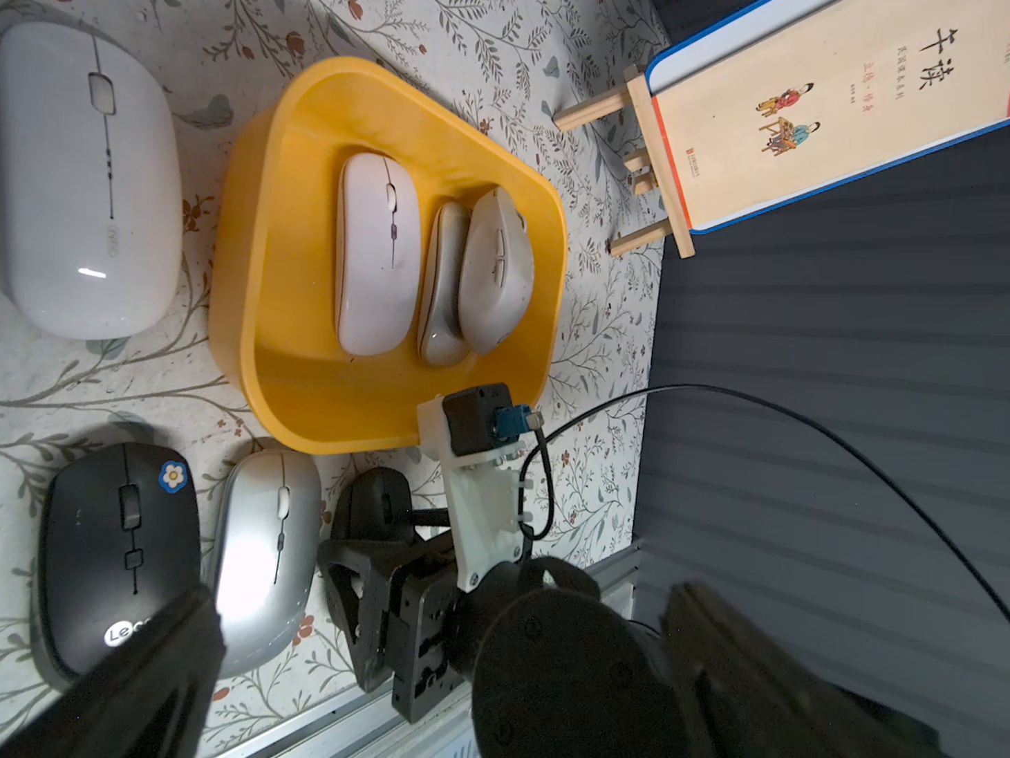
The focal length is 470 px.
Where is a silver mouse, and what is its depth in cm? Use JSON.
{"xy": [267, 537], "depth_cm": 23.4}
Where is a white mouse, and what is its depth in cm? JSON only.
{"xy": [92, 185], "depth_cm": 16.7}
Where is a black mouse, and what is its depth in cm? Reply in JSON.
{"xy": [119, 528], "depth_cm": 18.5}
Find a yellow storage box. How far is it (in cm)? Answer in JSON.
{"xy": [276, 266], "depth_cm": 25.0}
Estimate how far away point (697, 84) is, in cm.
40.3
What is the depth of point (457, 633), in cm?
21.9
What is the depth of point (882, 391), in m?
0.583
